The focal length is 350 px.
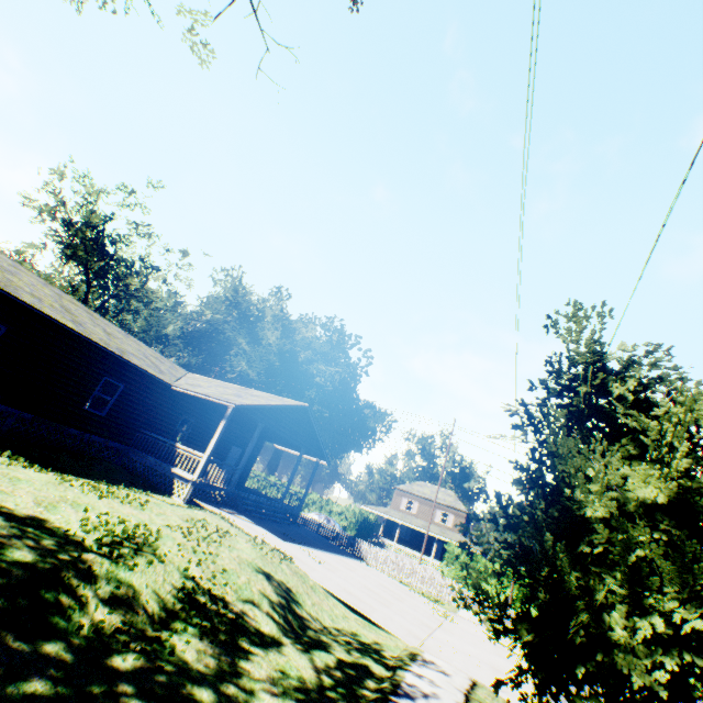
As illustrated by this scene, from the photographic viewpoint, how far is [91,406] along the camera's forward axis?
64.6 feet

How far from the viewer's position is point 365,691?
255 inches

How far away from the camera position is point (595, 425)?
16.0ft

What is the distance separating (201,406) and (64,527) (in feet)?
48.9

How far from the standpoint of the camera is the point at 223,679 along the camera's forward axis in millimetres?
5070

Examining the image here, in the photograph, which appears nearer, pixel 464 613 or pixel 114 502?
pixel 114 502

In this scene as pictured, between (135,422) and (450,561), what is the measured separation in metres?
32.3

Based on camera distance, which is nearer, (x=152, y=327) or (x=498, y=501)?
(x=498, y=501)

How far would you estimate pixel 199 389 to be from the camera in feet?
58.8

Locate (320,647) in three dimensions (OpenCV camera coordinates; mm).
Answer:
(-675, 6379, 7574)

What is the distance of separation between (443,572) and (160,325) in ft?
225

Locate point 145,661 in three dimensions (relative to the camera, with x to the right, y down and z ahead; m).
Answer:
(-2.74, 4.13, 4.68)

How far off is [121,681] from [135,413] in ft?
50.9

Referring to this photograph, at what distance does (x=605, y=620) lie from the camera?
11.7 ft

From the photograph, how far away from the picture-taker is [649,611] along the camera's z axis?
338cm

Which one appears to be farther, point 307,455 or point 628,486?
point 307,455

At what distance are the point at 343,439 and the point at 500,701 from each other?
222 ft

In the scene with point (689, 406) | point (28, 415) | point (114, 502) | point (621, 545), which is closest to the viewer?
point (621, 545)

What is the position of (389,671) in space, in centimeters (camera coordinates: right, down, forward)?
(84, 710, 779)

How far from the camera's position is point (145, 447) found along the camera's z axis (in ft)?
55.7

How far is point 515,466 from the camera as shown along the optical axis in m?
4.70

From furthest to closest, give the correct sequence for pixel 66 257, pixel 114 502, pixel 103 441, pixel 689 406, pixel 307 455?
pixel 66 257
pixel 307 455
pixel 103 441
pixel 114 502
pixel 689 406

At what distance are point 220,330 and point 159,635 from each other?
68.7 metres
